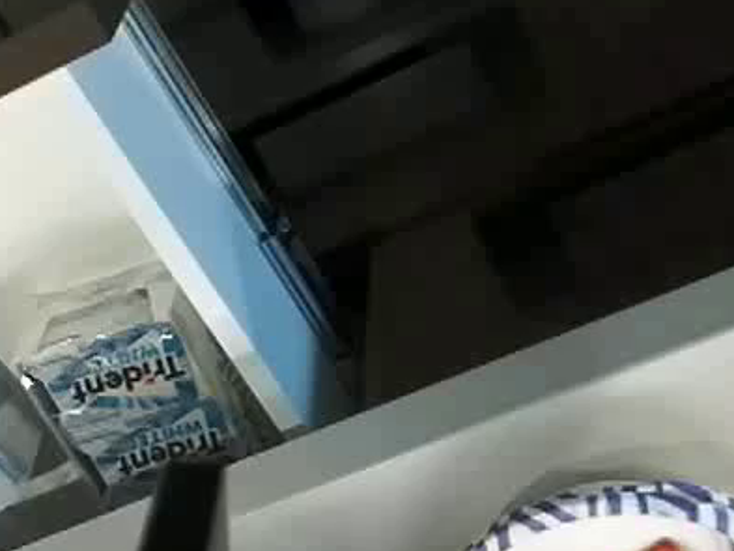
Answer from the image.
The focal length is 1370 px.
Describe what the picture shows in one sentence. A tilted, blurry close-up shows upside-down packs of Trident White gum in a pale compartment beside a blue panel, with a dark area behind and part of a round item with a blue-and-white patterned rim at the bottom right.
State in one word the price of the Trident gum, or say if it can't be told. Unknown
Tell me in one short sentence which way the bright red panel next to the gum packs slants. The panel is blue, not red, and it slants down to the right.
Tell me the distance from the camera to the point at pixel (187, 142). In inches, please. Just the number. 24.9
How far apart, point to point, are pixel (587, 305) and the point at pixel (187, 142) (inches)? Just the number. 7.7
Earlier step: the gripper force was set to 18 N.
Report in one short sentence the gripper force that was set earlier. The gripper force was set to 18 N.
Of the two, pixel (456, 73) and pixel (658, 318), which is closest to the camera? pixel (658, 318)
the depth at pixel (501, 374) (inches)? Just the number. 22.4
